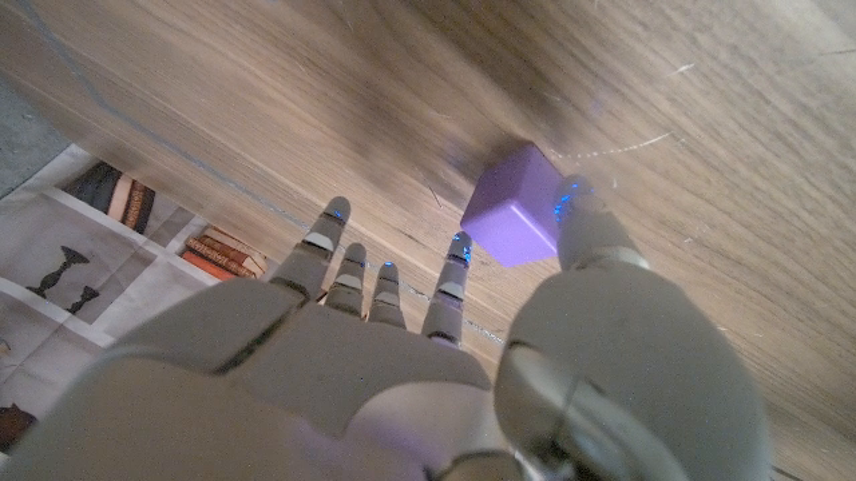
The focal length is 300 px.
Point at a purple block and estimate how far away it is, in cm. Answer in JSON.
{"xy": [516, 207], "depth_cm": 13.5}
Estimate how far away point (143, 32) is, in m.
0.218
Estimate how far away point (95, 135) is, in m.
0.449
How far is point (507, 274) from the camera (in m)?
0.267
